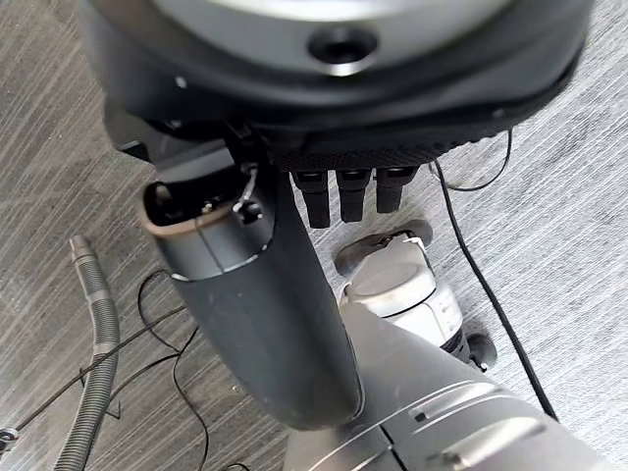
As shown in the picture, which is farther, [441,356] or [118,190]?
[118,190]

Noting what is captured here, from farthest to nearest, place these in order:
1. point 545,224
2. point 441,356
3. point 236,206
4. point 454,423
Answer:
point 545,224 > point 441,356 > point 454,423 > point 236,206

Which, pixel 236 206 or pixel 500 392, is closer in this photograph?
pixel 236 206

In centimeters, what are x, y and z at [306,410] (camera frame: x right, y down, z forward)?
(-0.2, 4.9, 8.7)

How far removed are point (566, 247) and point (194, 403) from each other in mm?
811

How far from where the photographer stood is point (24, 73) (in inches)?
23.66

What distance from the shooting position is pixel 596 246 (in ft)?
1.730

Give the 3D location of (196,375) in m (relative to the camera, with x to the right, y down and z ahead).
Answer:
(-0.258, 0.282, 0.646)

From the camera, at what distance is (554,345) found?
55.8 centimetres

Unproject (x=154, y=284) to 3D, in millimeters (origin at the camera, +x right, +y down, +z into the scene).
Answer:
(-338, 80, 622)

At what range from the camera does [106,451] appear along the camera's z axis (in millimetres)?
710

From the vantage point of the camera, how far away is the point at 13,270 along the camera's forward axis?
0.677m

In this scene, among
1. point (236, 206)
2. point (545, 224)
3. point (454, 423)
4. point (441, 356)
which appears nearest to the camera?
point (236, 206)

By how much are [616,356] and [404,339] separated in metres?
0.665

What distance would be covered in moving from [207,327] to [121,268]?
26.66 inches

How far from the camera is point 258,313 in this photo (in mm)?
71

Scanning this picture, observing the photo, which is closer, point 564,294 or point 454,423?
point 454,423

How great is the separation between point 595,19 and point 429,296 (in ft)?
1.858

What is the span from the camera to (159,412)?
0.674 meters

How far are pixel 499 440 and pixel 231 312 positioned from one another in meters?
0.089

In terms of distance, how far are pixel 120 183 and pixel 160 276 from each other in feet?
0.676

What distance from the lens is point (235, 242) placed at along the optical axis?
0.063 metres

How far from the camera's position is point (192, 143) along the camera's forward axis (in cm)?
6.1
